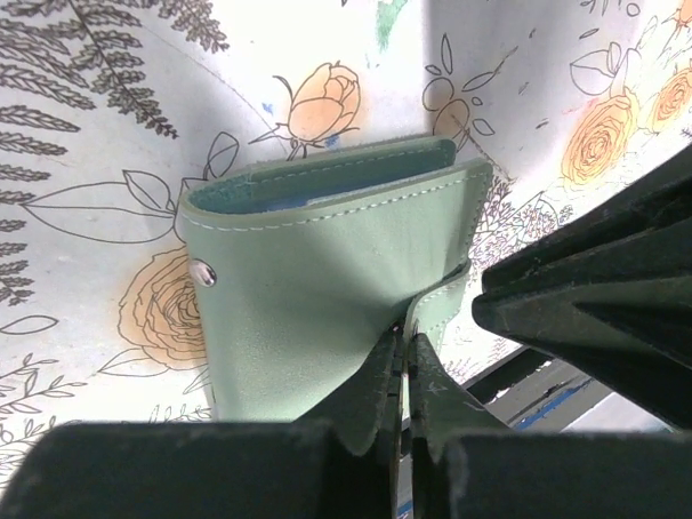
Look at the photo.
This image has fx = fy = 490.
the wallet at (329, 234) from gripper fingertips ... 0.053 meters
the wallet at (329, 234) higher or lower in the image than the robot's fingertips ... higher
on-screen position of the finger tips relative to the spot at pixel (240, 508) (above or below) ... above
